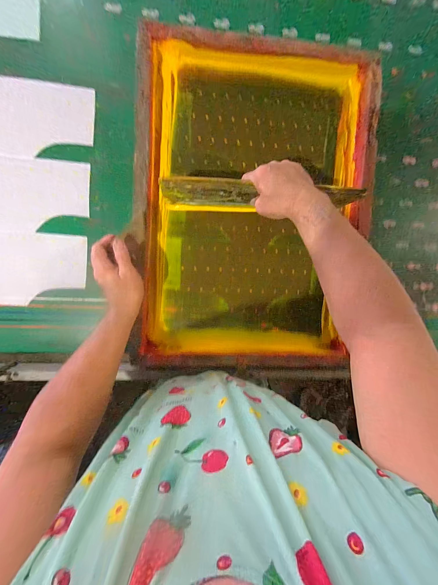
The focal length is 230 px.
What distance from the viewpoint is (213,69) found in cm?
50.1

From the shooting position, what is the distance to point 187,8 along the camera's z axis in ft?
1.647

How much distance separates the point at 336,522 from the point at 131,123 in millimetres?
697

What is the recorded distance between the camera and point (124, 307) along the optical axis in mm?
407

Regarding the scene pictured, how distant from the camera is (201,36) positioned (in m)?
0.480

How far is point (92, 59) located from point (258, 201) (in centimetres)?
49.8

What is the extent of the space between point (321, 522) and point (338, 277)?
0.258 meters

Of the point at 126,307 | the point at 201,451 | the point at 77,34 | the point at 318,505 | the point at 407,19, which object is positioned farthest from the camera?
the point at 407,19

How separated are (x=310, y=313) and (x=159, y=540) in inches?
18.86

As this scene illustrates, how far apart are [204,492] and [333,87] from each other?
780 millimetres

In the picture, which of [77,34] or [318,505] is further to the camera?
[77,34]

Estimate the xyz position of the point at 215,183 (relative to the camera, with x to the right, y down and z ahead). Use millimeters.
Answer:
(-7, -197, 408)

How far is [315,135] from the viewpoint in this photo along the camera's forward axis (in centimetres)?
52.9

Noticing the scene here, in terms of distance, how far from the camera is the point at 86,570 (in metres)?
0.165

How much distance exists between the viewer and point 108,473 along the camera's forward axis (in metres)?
0.241

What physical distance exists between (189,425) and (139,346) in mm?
247

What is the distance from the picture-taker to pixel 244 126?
20.33 inches

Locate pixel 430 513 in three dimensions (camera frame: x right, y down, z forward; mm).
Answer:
(136, 142, 146)

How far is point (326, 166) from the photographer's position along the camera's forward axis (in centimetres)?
53.5

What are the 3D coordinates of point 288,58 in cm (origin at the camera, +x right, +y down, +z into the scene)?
(15.7, -52.9, 51.2)

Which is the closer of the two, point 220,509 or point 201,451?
point 220,509

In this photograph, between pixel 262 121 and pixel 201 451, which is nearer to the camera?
pixel 201 451

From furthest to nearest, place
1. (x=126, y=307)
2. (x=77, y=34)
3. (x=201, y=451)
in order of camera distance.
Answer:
1. (x=77, y=34)
2. (x=126, y=307)
3. (x=201, y=451)
